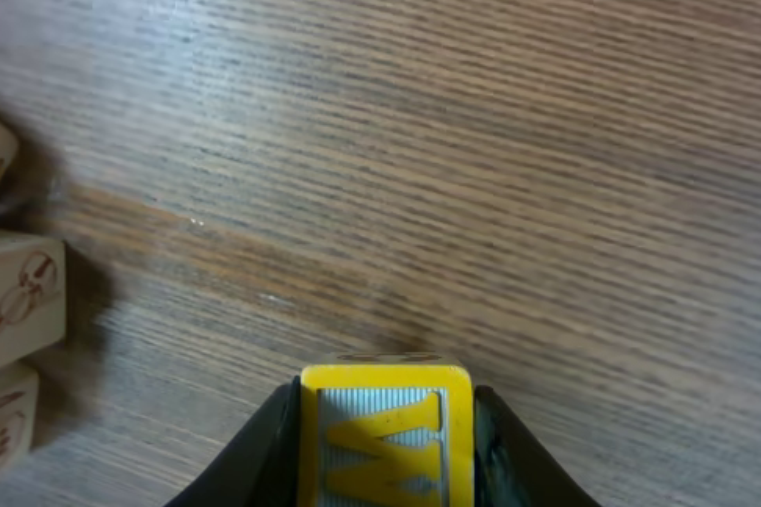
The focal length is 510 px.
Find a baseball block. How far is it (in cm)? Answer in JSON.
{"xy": [387, 401], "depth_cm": 8.5}
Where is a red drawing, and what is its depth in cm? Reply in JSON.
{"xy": [36, 288], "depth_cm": 12.9}
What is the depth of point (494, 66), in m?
0.116
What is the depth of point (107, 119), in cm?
13.2
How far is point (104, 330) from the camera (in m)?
0.141
